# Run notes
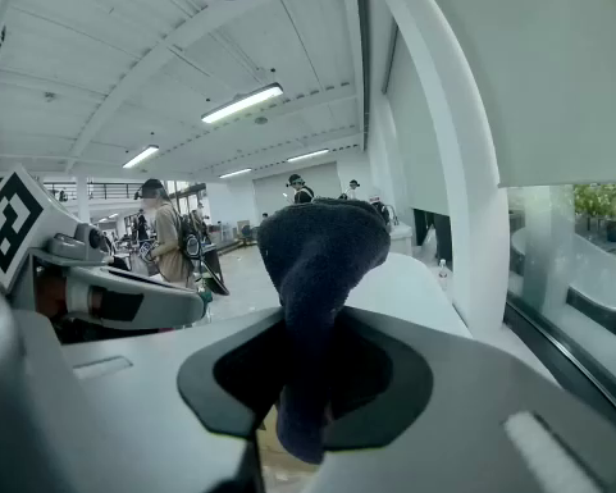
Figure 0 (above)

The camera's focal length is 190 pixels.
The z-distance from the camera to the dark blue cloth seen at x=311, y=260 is 3.3 inches.
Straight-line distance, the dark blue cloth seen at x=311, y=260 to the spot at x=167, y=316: 4.9 inches.
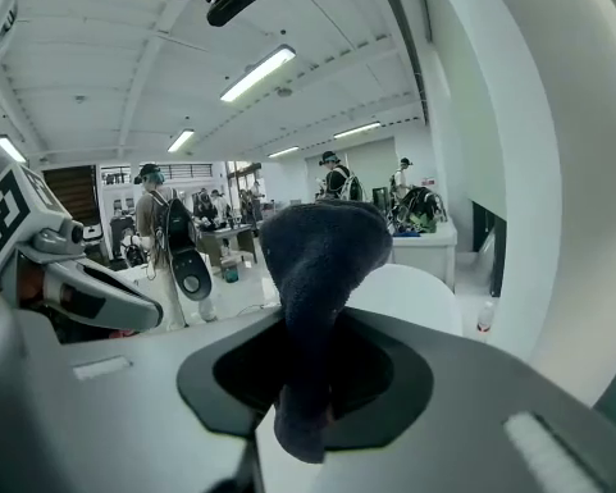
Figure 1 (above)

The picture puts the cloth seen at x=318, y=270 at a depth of 3.3 inches.
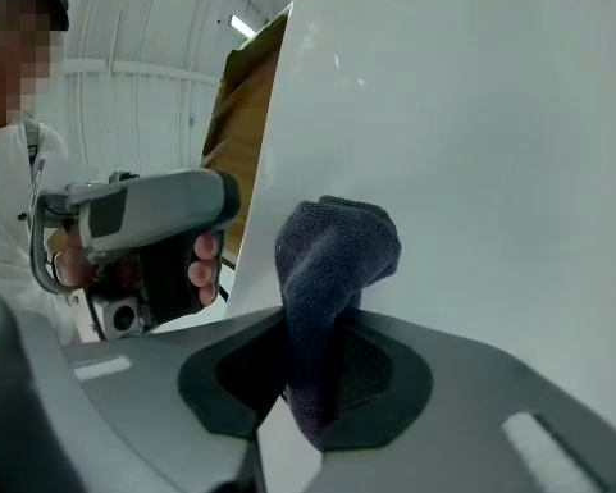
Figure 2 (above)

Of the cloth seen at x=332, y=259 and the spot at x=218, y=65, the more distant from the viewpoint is the spot at x=218, y=65.
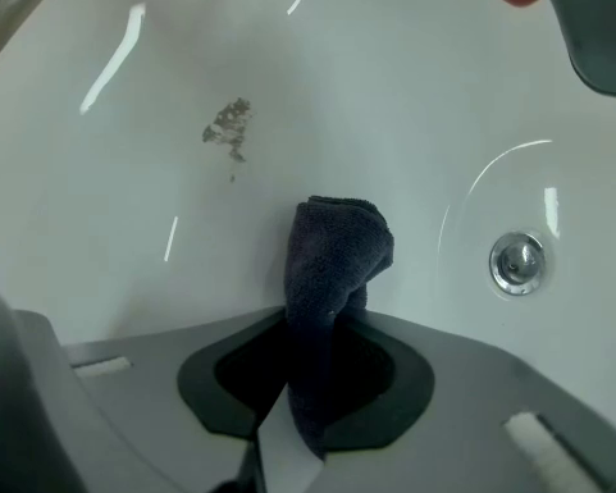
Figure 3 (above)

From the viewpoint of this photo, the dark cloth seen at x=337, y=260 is 3.4 inches away.
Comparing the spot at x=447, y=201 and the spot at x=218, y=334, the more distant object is the spot at x=447, y=201.
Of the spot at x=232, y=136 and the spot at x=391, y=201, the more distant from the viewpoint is the spot at x=391, y=201.
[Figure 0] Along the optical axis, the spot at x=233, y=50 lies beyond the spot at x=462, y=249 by 20.6 inches.
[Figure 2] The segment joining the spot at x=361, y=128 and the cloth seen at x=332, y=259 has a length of 4.1 inches.
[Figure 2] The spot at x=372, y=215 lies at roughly 3.6 inches from the camera.
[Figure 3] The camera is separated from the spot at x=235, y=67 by 3.5 inches.
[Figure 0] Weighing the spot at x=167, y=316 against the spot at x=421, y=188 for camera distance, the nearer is the spot at x=167, y=316.
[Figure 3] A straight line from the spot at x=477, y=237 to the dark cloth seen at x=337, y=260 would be 7.3 inches long.
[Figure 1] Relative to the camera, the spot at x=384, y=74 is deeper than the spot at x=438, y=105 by 33.4 inches.
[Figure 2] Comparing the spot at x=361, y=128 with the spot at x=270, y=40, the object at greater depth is the spot at x=270, y=40.
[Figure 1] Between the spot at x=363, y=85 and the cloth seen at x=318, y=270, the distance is 143.0 inches.
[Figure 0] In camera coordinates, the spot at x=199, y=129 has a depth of 111.4 inches.
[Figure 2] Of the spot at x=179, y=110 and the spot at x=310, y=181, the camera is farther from the spot at x=179, y=110.
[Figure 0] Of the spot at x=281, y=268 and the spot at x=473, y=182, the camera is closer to the spot at x=281, y=268.
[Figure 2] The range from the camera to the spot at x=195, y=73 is 75.9 inches.
